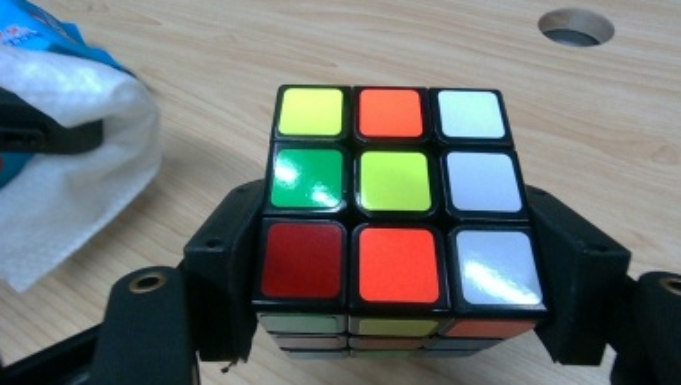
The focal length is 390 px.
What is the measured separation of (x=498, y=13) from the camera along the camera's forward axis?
11.62 inches

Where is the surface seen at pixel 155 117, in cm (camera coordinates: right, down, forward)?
(-8.9, -3.6, 18.9)

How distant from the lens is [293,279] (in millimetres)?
70

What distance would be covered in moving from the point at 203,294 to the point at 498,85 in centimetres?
23.5

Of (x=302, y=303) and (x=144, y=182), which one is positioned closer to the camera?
(x=302, y=303)

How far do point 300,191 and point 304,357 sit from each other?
6.2 cm

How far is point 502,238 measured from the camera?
0.074 metres

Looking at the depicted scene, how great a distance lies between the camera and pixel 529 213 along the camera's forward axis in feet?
0.252

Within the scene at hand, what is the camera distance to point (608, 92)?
0.232 m

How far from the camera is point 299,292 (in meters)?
0.069

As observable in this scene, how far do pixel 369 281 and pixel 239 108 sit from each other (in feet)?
0.713

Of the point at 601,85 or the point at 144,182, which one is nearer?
the point at 144,182

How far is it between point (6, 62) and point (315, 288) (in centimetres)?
16.0

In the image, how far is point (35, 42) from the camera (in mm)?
217

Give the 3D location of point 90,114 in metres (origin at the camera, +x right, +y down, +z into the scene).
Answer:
(-0.102, -0.032, 0.160)

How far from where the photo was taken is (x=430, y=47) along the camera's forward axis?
0.279 metres

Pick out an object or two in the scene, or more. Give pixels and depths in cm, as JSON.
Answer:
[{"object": "puzzle cube", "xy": [392, 182], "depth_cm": 7.2}]

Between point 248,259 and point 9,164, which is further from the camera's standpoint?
point 9,164
